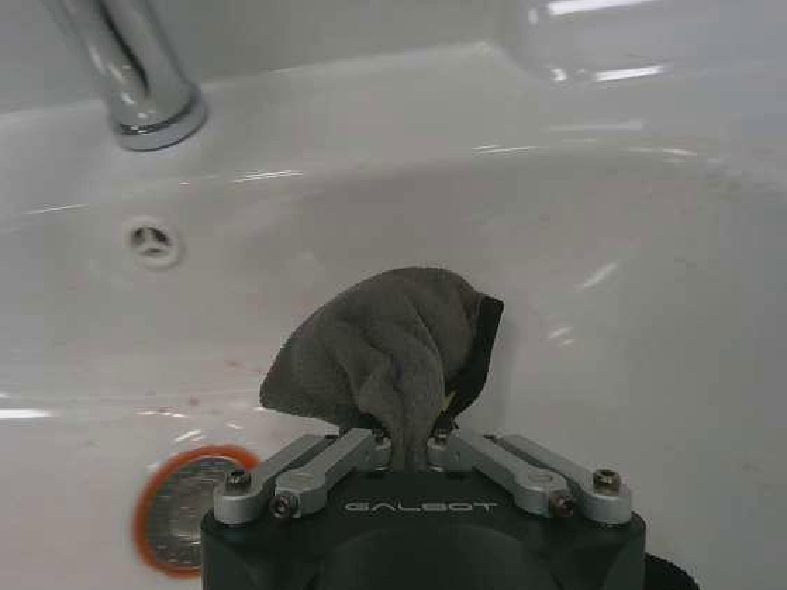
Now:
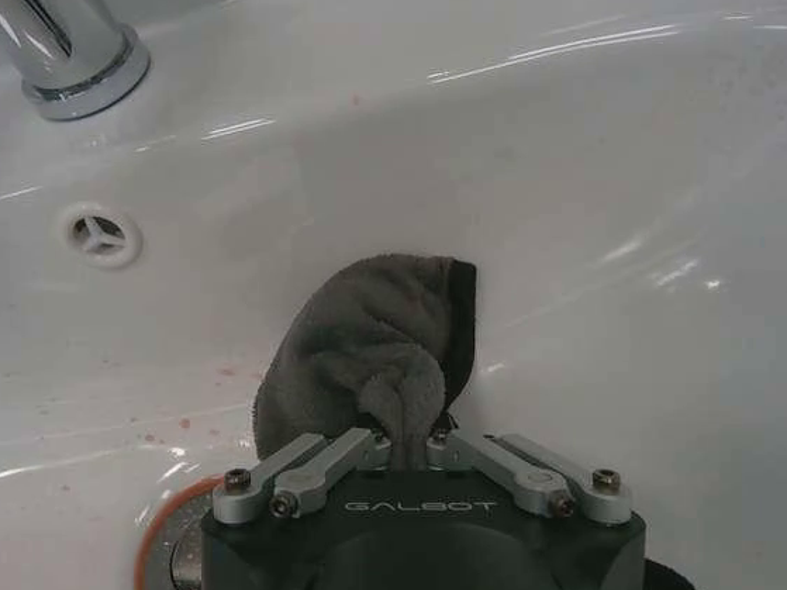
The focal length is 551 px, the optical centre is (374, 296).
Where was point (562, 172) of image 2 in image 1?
[510, 237]
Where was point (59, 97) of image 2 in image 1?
[136, 133]
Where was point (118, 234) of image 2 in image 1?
[167, 242]
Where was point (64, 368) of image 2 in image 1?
[102, 343]
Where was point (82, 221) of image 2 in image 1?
[140, 230]
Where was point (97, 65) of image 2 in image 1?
[168, 112]
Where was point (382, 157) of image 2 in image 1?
[375, 209]
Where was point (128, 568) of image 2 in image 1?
[132, 512]
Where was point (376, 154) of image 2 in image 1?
[371, 207]
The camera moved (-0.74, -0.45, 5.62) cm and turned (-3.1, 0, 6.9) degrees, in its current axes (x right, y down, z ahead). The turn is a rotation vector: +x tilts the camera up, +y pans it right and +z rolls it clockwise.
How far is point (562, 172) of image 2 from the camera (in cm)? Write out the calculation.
In image 1: (510, 237)
Lens distortion: small
With the camera's turn undone = (510, 237) rotated by (3.1, 0, -6.9) degrees = (501, 191)
Parallax in x = 501 − 562 = -61 px
Pixels from centre = 501 − 374 = 127 px
Depth = (focal length × move right − pixels from centre × move ahead) / parallax = (551 × (-0.74) − 127 × 5.62) / (-61) = (-407.74 − 713.74) / (-61) = -1121.48 / (-61) = 18.4 cm
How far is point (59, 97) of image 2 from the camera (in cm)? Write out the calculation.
In image 1: (136, 133)
Lens distortion: small
With the camera's turn undone = (136, 133) rotated by (3.1, 0, -6.9) degrees = (112, 131)
Parallax in x = 112 − 59 = 53 px
Pixels from centre = 112 − 374 = -262 px
Depth = (focal length × move right − pixels from centre × move ahead) / parallax = (551 × (-0.74) − (-262) × 5.62) / 53 = (-407.74 − (-1472.44)) / 53 = 1064.7 / 53 = 20.1 cm
